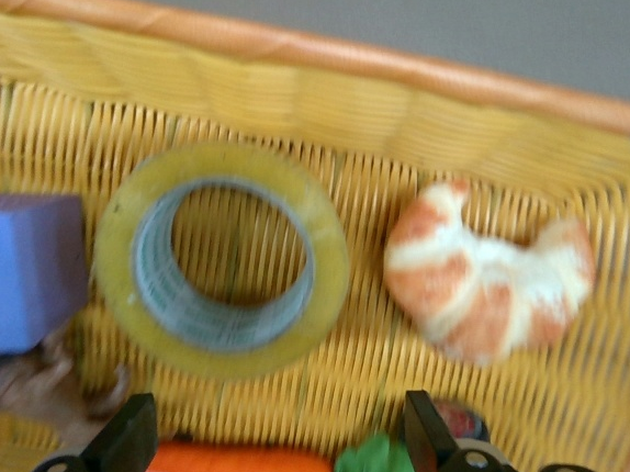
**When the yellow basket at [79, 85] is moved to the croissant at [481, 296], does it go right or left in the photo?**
Right.

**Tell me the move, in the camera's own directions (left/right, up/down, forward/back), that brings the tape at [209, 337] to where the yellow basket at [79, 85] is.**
60 mm to the left / 120 mm up / 6 mm back.

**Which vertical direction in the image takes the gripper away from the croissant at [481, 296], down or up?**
Down.

